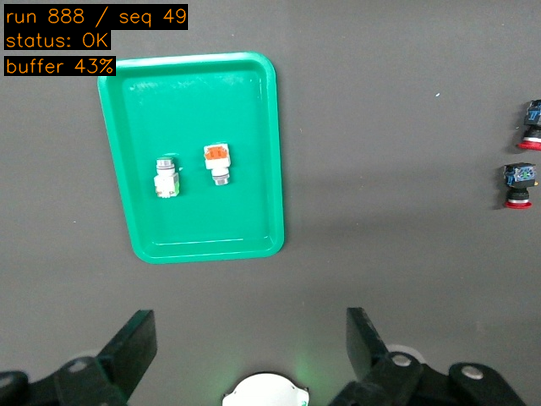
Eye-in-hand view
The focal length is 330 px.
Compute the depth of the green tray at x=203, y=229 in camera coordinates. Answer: About 58.6 centimeters.
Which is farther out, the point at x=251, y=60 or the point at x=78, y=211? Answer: The point at x=78, y=211.
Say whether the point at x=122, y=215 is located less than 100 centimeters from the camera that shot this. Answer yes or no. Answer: Yes.
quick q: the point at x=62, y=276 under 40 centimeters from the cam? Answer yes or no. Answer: No.
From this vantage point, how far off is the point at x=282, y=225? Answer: About 56.0 centimeters.
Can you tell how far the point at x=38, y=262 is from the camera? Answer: About 59.8 centimeters.
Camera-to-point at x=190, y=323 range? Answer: About 64.9 centimeters.
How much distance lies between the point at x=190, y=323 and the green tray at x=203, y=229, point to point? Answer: About 20.5 centimeters.
